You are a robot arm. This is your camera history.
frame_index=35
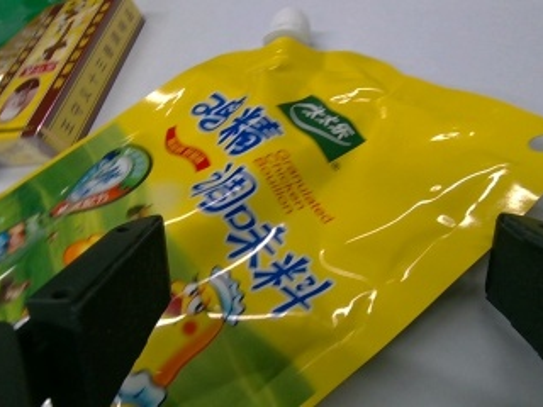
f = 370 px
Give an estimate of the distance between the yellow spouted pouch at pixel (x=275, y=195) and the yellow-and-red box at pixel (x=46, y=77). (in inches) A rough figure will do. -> 6
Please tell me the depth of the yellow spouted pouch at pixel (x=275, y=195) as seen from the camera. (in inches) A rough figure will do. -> 5
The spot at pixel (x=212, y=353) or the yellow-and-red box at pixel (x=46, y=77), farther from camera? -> yellow-and-red box at pixel (x=46, y=77)
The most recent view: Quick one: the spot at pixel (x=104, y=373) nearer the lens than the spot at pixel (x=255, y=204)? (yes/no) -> Yes.
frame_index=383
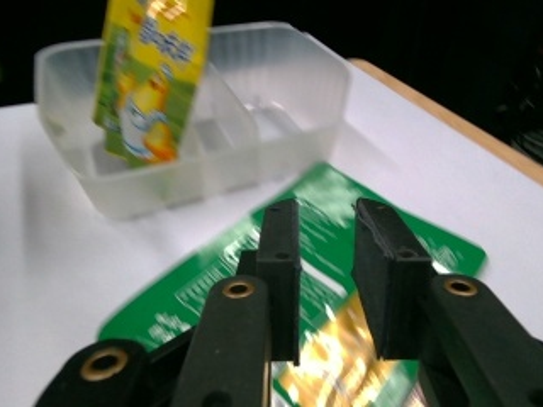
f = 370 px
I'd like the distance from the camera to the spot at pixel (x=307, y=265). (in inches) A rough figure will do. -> 10
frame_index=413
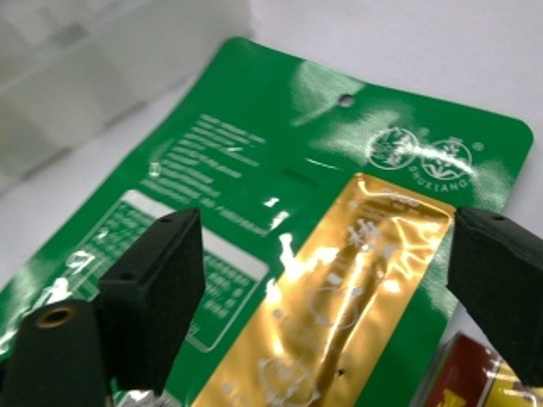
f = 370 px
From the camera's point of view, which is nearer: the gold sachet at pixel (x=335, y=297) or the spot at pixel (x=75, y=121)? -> gold sachet at pixel (x=335, y=297)
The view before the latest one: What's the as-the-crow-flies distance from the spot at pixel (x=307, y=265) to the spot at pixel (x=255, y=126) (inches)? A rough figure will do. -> 5
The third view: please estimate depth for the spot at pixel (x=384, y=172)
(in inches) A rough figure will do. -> 6
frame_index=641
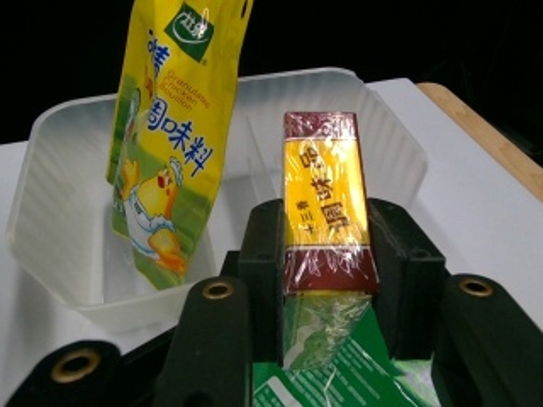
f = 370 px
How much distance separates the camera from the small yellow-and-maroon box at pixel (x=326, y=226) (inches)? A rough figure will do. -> 4
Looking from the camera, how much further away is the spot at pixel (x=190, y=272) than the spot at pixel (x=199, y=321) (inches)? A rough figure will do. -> 9
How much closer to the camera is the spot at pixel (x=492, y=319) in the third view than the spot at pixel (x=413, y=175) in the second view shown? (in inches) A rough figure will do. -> 11
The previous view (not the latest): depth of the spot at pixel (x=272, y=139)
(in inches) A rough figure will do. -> 7
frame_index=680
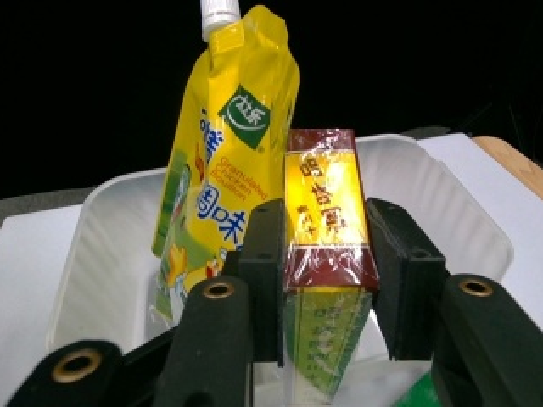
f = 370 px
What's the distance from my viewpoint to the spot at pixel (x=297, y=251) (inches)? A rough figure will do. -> 3
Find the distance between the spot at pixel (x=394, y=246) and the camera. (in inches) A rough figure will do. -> 3
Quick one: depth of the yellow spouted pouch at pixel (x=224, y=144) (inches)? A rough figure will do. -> 7
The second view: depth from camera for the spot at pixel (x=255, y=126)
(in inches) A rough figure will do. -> 12
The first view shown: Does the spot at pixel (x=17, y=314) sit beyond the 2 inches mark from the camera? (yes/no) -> Yes.
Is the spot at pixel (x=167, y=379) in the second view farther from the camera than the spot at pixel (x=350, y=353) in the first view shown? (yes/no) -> No.
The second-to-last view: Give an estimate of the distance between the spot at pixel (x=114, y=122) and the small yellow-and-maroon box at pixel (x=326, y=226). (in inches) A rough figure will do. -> 9
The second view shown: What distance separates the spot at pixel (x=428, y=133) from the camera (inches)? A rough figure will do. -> 16
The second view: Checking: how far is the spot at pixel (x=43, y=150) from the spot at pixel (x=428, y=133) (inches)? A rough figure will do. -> 16
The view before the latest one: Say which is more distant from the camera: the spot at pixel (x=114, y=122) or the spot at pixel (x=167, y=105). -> spot at pixel (x=114, y=122)
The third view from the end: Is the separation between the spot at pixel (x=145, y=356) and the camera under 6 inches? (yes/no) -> Yes.
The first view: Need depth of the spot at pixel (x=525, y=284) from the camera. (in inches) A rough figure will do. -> 3
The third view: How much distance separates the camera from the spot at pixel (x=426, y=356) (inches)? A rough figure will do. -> 4
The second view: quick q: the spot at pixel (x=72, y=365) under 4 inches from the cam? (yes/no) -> Yes.
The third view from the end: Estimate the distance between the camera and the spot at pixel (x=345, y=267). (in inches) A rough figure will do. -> 5
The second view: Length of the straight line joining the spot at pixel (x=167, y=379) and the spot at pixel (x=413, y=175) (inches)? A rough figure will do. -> 13
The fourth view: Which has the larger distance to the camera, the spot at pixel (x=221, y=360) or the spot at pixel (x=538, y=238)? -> spot at pixel (x=538, y=238)
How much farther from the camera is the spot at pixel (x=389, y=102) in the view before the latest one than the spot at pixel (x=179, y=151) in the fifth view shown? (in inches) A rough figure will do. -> 7
